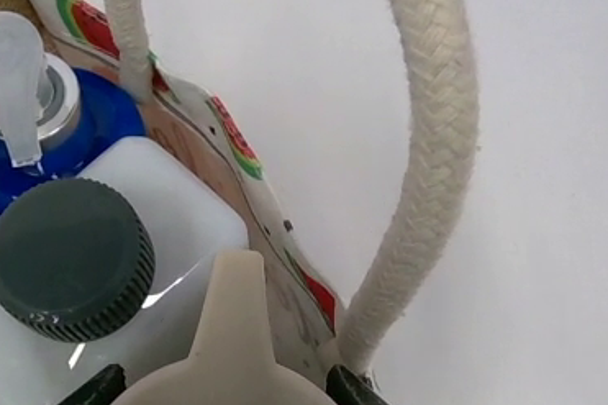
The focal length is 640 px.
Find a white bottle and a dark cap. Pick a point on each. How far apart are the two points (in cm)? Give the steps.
White bottle: at (94, 276), depth ≈ 13.3 cm
Dark cap: at (71, 251), depth ≈ 13.5 cm
Gap across the image ≈ 0.7 cm
Depth gap = 13.5 − 13.3 = 0.2 cm
Total distance = √(gap across the image² + depth gap²) = √(0.7² + 0.2²) = 0.7 cm
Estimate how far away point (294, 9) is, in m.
0.37
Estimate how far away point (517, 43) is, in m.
0.36
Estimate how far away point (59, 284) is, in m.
0.13
